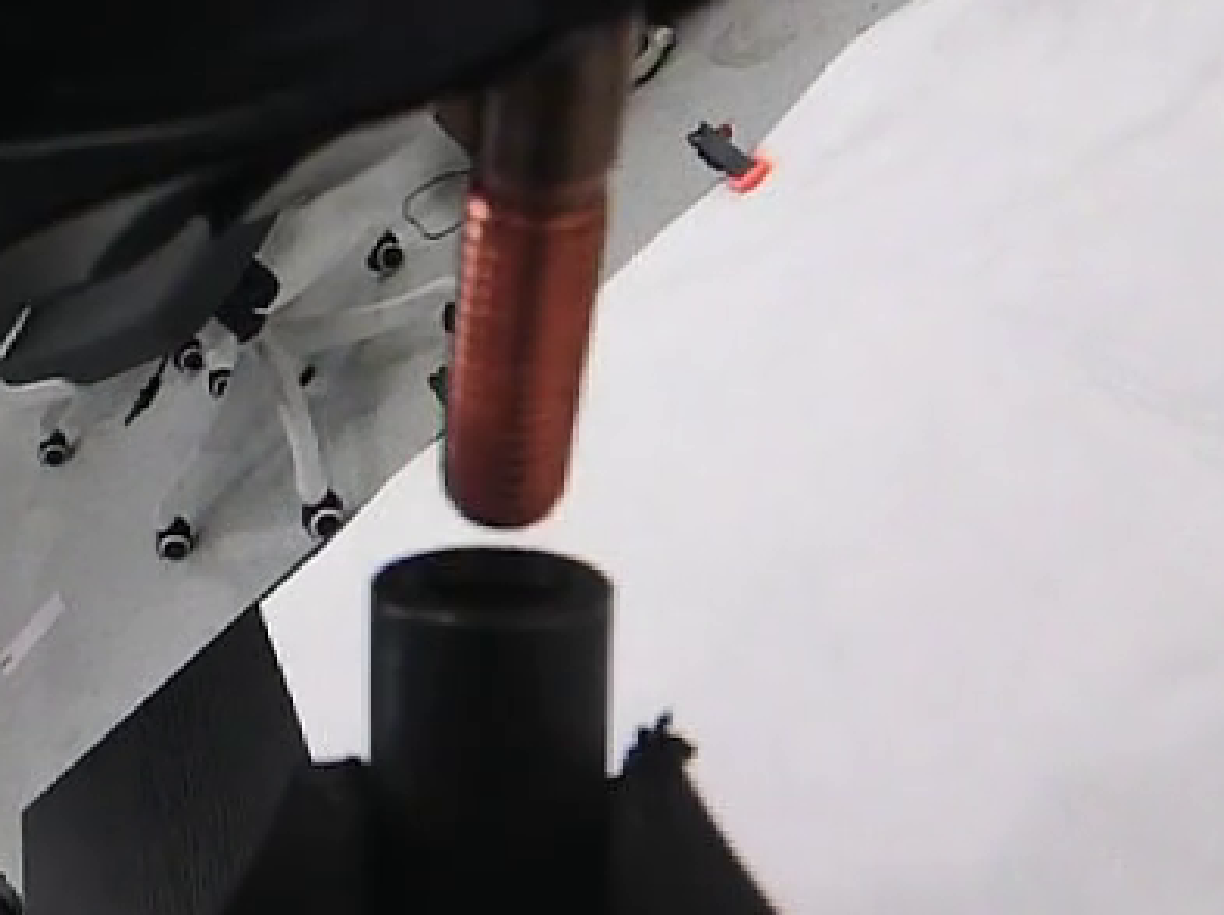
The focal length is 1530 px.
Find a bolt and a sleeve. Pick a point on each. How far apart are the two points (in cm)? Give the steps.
Bolt: pixel (518, 322), depth ~ 11.3 cm
Sleeve: pixel (487, 695), depth ~ 10.5 cm
Offset across the image ~ 2.6 cm
Depth offset = 11.3 - 10.5 = 0.8 cm
Distance = sqrt(offset across the image**2 + depth offset**2) = sqrt(2.6**2 + 0.8**2) = 2.7 cm
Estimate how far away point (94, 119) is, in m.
0.112
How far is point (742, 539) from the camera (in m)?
0.549
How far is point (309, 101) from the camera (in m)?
0.106
